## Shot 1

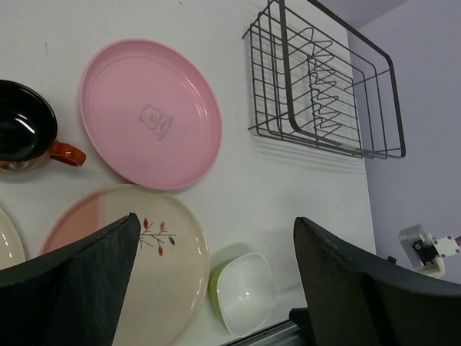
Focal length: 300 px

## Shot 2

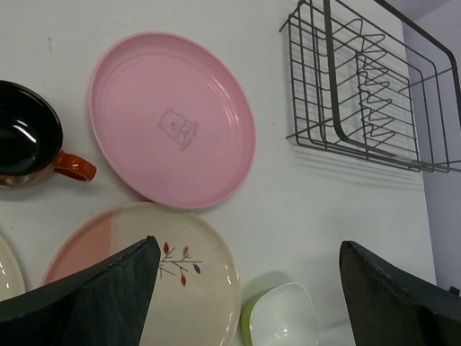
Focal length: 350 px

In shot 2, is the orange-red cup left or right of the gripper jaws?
Left.
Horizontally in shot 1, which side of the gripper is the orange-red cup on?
Left.
